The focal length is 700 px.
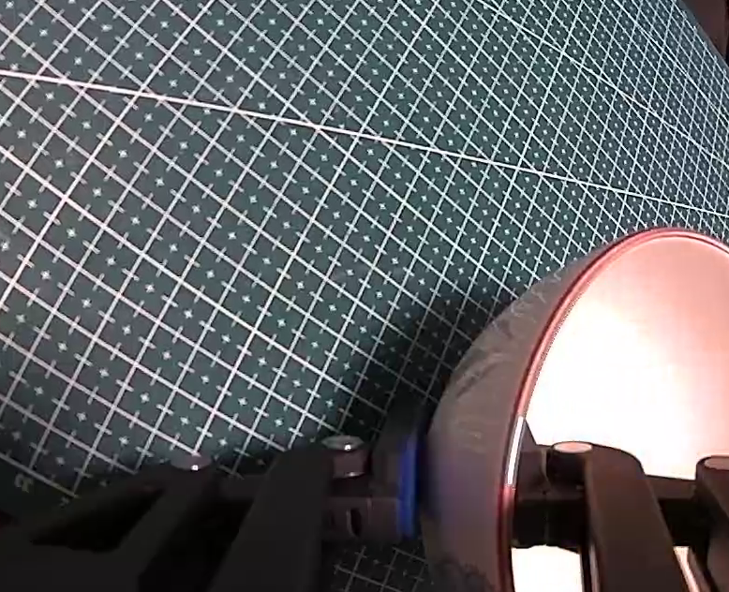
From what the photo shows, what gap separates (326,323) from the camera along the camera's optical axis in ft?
0.54

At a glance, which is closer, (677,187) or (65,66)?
(65,66)

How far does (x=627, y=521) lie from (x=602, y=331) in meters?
0.10

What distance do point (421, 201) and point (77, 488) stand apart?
4.42 inches

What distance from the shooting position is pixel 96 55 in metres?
0.14

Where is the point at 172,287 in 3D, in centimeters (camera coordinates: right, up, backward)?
(-4.1, 0.2, -14.4)

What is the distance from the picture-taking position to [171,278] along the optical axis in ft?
0.47

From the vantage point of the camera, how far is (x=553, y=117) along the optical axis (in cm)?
22.0

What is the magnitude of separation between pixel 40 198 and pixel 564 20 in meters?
0.19

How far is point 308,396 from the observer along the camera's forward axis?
161mm

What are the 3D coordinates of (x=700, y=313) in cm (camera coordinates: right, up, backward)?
(9.0, -0.6, -17.3)

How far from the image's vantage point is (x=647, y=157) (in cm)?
25.0

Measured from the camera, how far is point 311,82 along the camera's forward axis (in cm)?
16.7

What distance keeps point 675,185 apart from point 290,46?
0.573ft

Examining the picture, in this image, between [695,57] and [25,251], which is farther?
[695,57]

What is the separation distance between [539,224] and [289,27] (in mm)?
98

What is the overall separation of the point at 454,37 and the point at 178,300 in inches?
4.51

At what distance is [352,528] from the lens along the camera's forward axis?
10.3cm

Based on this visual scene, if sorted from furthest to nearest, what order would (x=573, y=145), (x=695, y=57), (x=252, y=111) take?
(x=695, y=57) > (x=573, y=145) > (x=252, y=111)

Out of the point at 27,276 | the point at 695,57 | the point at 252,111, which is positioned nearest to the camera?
the point at 27,276

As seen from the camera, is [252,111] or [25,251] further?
[252,111]

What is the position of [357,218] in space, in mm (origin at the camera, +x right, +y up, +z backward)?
(-2, 19, -173)

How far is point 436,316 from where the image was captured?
0.18 meters
